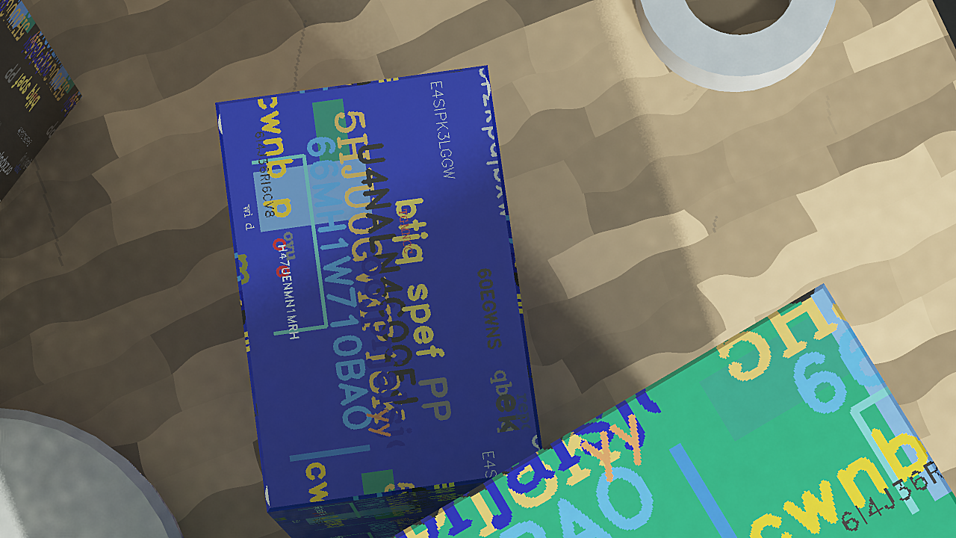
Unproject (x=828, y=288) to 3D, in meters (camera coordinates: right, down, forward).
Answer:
(0.098, 0.005, 0.815)

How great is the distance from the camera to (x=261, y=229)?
0.639m

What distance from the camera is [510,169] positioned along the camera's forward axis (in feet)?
2.697

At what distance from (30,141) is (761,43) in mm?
203

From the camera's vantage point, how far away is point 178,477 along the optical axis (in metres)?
0.809

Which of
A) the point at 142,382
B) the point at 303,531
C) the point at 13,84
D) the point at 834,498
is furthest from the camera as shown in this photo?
the point at 142,382

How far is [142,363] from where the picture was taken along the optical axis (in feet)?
2.671

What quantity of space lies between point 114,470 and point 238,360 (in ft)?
0.155

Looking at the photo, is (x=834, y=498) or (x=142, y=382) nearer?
(x=834, y=498)

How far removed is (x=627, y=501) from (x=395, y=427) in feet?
0.427

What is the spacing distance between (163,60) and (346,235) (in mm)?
206

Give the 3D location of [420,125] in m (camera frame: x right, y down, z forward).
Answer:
(-0.013, -0.031, 0.643)

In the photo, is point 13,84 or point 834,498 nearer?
point 834,498

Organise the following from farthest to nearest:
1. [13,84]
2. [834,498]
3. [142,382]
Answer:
1. [142,382]
2. [13,84]
3. [834,498]

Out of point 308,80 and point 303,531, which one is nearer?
point 303,531

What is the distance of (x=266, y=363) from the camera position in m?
0.634

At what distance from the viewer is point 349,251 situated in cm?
63.8

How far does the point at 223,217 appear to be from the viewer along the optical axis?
0.821m

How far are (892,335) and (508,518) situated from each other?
32.4 centimetres

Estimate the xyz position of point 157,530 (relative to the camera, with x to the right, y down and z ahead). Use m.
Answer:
(-0.087, 0.071, 0.792)

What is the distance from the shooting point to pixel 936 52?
0.826 m

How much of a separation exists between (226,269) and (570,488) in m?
0.323

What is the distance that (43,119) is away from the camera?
0.807m
